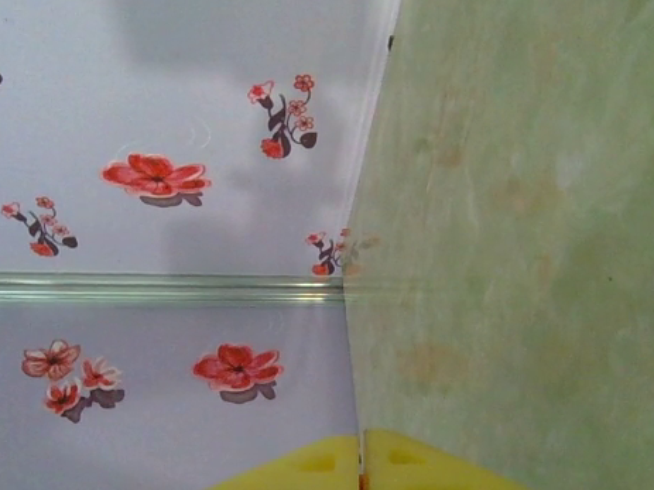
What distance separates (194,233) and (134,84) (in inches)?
9.19

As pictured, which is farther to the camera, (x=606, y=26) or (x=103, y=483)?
(x=103, y=483)

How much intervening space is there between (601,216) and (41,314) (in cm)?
75.3

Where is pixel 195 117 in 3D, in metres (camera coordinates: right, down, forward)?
(-0.136, -0.132, 0.577)

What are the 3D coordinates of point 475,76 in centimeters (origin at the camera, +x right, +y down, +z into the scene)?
(8.7, -9.8, 31.7)

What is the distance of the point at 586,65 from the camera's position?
8.25 inches

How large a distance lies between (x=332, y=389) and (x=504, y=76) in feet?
1.831

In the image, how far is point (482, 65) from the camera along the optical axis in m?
0.308

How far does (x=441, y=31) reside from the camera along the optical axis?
1.239 ft

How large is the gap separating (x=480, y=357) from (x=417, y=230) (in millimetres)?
144

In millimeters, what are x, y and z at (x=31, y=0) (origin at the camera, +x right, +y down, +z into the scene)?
(-248, -206, 469)

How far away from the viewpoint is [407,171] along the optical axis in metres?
0.455

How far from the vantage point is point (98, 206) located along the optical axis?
0.675 m

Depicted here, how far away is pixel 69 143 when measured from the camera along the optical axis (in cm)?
59.4

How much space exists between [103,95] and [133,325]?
344mm

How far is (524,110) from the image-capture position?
0.258 metres

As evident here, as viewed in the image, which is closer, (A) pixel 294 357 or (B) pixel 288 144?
(B) pixel 288 144

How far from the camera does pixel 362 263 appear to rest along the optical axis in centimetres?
62.6

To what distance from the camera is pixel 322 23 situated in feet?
1.636

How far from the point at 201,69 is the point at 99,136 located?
143 millimetres

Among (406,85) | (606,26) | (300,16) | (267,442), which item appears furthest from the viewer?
(267,442)

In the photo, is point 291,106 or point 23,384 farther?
point 23,384

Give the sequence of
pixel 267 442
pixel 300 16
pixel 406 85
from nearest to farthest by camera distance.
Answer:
pixel 406 85
pixel 300 16
pixel 267 442
